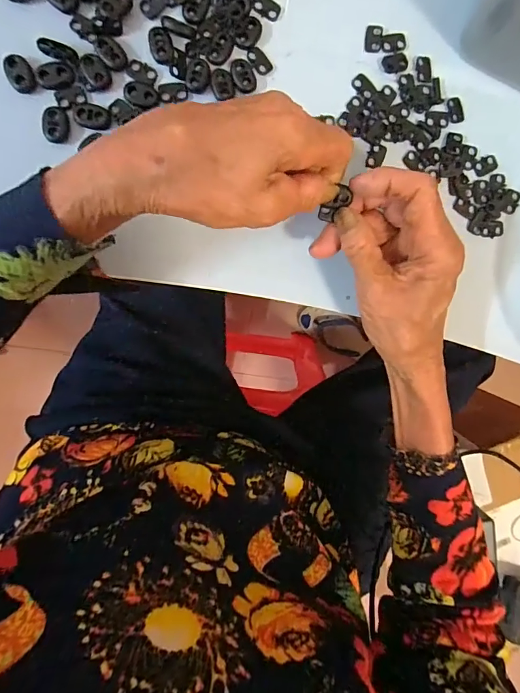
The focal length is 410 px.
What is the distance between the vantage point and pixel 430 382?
0.258 metres

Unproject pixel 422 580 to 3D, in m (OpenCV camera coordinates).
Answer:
(0.125, 0.173, 0.308)

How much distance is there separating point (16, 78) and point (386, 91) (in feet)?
0.787

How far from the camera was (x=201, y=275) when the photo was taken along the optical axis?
29.8 cm

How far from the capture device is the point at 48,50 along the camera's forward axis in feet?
0.816

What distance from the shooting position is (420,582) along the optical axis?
1.017 ft

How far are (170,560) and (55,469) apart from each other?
0.556ft

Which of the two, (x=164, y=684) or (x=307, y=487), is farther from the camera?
(x=307, y=487)

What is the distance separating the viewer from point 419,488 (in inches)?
11.76

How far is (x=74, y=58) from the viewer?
0.826 ft

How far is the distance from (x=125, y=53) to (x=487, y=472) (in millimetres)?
664

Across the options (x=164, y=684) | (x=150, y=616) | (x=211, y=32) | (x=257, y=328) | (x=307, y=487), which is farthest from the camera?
(x=257, y=328)

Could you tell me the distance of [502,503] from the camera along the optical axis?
611mm

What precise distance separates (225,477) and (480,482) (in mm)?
453

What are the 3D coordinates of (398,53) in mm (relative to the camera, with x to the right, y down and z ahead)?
(101, -211, 264)

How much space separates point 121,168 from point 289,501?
11.72 inches

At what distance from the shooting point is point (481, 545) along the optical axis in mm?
293

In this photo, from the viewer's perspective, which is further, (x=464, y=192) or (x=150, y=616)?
(x=464, y=192)

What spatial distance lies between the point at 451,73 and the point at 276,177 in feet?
0.614

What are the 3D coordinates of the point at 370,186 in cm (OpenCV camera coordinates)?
(6.5, -9.4, 22.3)

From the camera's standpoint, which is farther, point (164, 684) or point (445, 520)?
point (445, 520)

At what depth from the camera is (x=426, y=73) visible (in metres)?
0.267

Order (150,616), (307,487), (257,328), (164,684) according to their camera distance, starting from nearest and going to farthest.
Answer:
1. (164,684)
2. (150,616)
3. (307,487)
4. (257,328)
